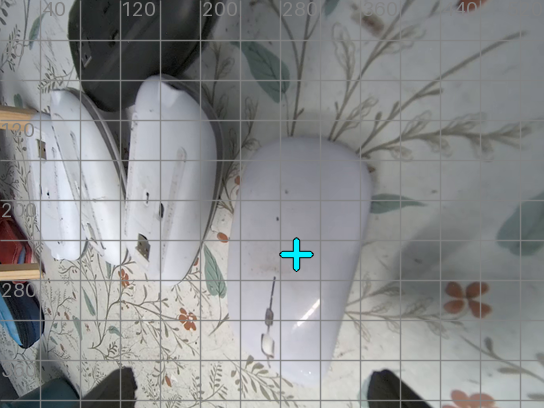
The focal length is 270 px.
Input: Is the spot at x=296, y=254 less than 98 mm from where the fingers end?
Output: Yep.
